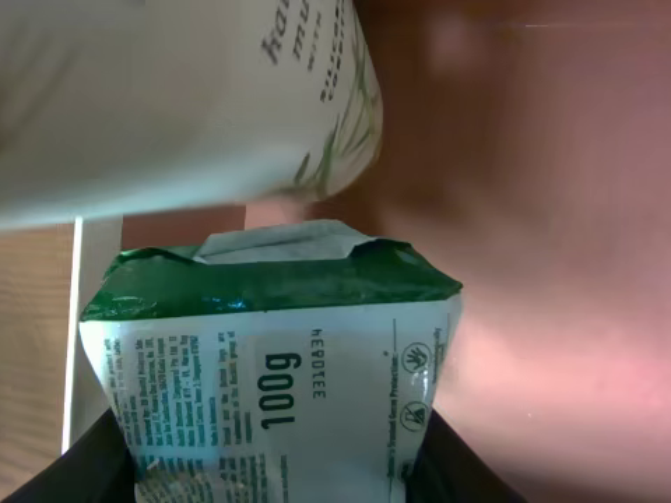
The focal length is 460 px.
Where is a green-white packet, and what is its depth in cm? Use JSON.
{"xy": [266, 334], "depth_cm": 6.3}
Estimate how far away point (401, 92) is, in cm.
15.4
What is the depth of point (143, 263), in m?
0.076
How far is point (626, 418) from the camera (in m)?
0.141
